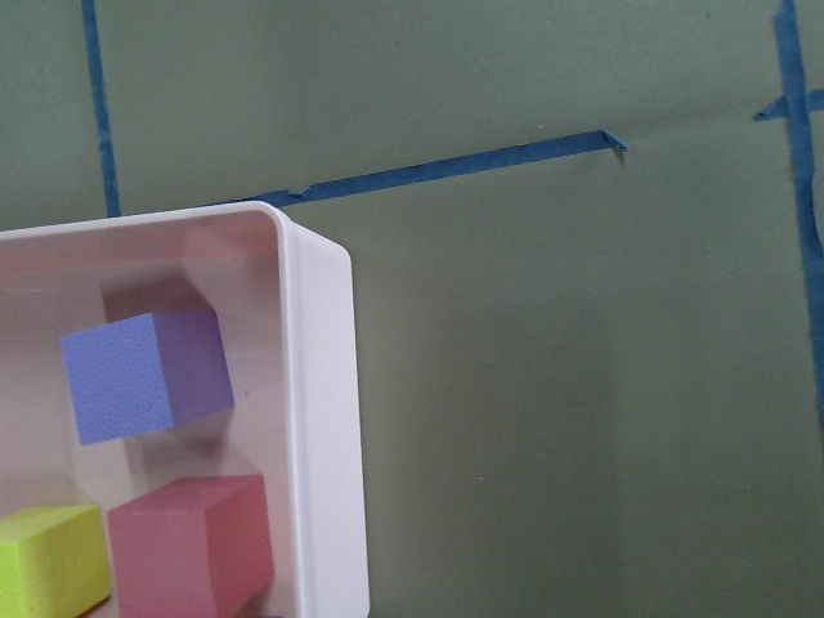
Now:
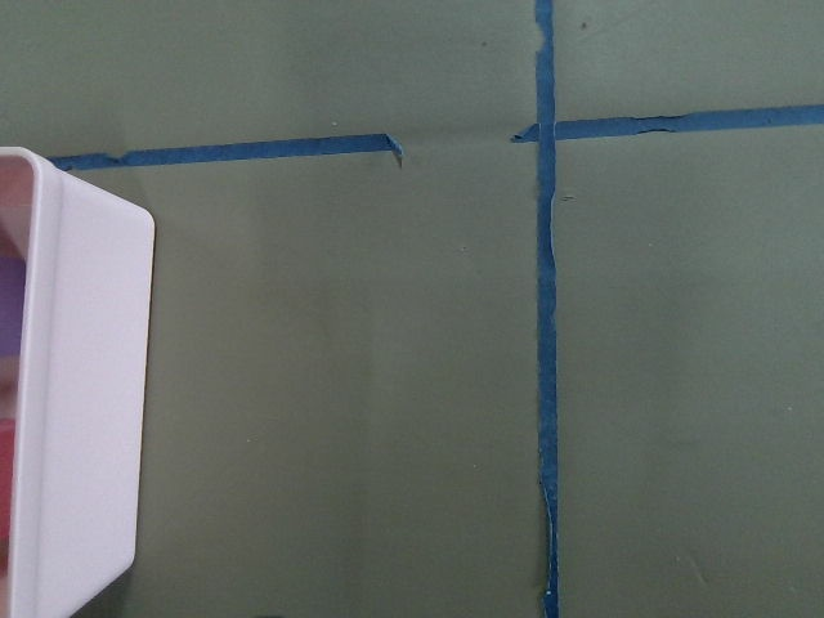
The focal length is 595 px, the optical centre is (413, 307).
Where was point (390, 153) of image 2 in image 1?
[610, 151]
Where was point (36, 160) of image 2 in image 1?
[277, 213]
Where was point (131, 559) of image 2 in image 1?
[368, 610]
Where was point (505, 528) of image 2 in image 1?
[792, 554]
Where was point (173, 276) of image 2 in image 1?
[376, 311]
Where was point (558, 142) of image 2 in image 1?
[812, 114]
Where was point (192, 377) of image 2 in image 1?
[410, 416]
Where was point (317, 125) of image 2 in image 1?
[519, 131]
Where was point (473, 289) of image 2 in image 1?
[725, 291]
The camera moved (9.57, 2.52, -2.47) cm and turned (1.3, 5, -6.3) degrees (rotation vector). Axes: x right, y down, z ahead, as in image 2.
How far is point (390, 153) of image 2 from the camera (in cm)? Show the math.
In image 1: (610, 151)
Lens distortion: small
With the camera's turn undone = (610, 151) rotated by (-1.3, -5, 6.3) degrees = (568, 188)
Parallax in x = 568 - 390 = 178 px
Pixels from centre = 568 - 413 = 155 px
Depth = (focal length * move right - pixels from centre * move ahead) / parallax = (595 * 9.57 - 155 * (-2.47)) / 178 = (5694.15 - (-382.85)) / 178 = 6077 / 178 = 34.1 cm
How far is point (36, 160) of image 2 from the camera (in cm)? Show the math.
In image 1: (277, 213)
Lens distortion: small
With the camera's turn undone = (277, 213) rotated by (-1.3, -5, 6.3) degrees = (233, 207)
Parallax in x = 233 - 36 = 197 px
Pixels from centre = 233 - 413 = -180 px
Depth = (focal length * move right - pixels from centre * move ahead) / parallax = (595 * 9.57 - (-180) * (-2.47)) / 197 = (5694.15 - 444.6) / 197 = 5249.55 / 197 = 26.6 cm
